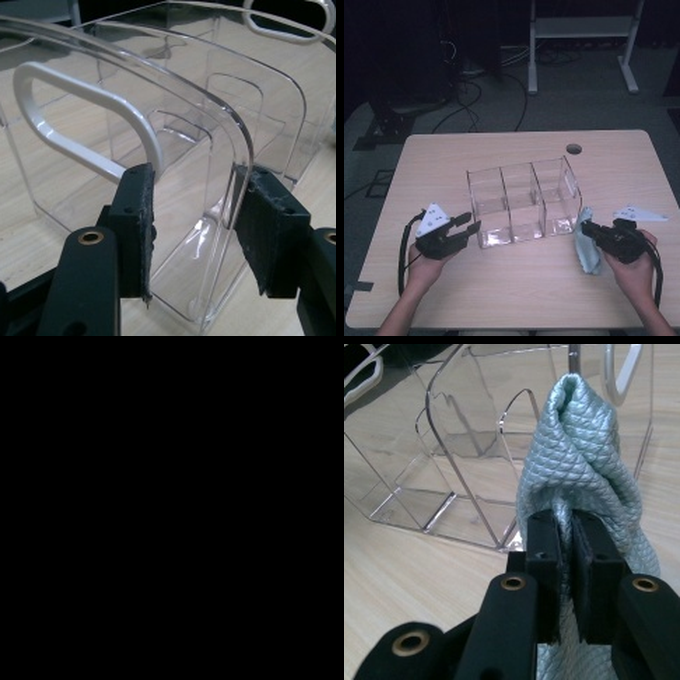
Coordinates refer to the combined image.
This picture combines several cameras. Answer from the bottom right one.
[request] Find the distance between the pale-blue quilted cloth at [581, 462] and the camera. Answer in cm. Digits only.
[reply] 9.1
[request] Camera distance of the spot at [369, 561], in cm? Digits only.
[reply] 26.9
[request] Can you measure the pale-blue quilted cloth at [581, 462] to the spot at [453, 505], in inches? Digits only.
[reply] 8.1
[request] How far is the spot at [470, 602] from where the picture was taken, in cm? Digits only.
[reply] 20.9
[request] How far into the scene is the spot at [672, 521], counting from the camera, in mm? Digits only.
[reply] 199
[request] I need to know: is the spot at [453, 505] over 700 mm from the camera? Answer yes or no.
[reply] No.
